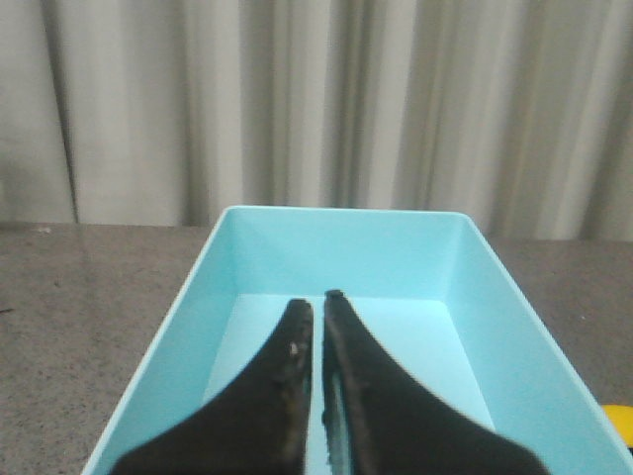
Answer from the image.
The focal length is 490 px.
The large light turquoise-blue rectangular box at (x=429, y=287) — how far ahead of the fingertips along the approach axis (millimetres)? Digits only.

337

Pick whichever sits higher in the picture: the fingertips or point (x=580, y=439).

the fingertips

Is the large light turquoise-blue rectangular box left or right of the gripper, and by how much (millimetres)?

right 118

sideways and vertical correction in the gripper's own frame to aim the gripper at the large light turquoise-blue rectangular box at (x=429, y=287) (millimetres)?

right 118, down 166

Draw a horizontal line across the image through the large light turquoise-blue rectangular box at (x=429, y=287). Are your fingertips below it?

yes

